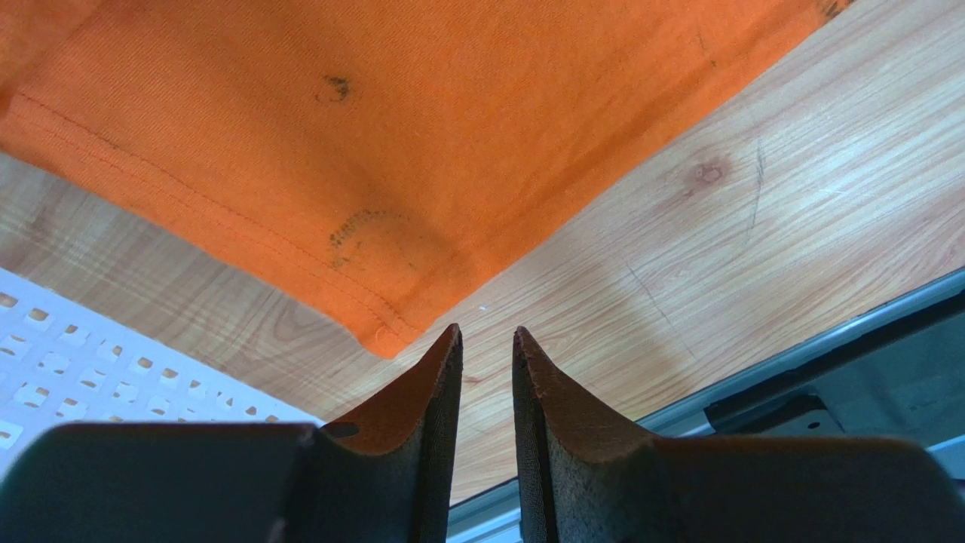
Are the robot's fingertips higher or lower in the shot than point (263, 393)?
higher
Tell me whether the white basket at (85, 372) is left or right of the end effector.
left
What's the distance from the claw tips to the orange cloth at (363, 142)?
0.07 m
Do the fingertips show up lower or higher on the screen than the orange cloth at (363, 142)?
lower
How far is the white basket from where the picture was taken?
0.16 m
